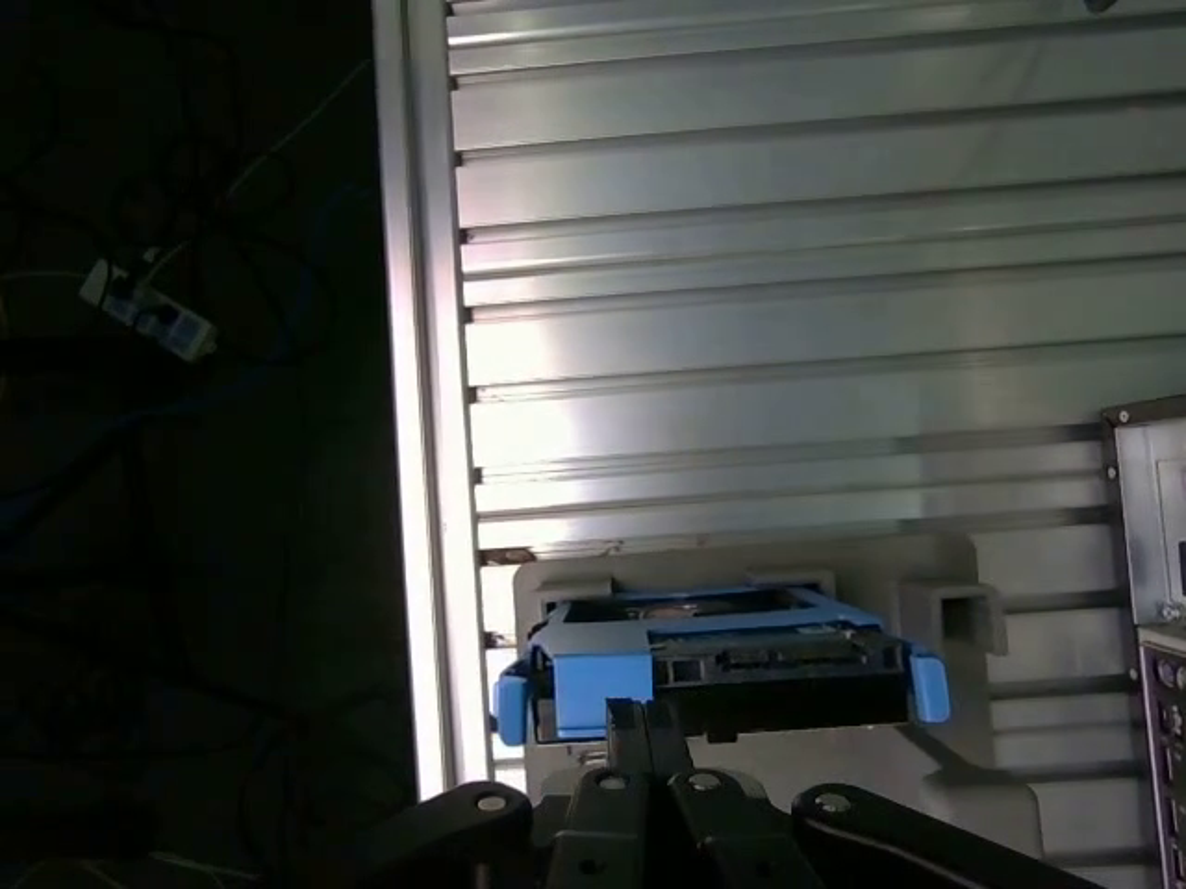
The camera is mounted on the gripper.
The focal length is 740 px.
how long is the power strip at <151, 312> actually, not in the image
around 9.7in
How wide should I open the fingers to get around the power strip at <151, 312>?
3.0in, roughly.
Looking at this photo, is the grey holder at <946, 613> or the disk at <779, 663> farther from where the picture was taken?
I think the grey holder.
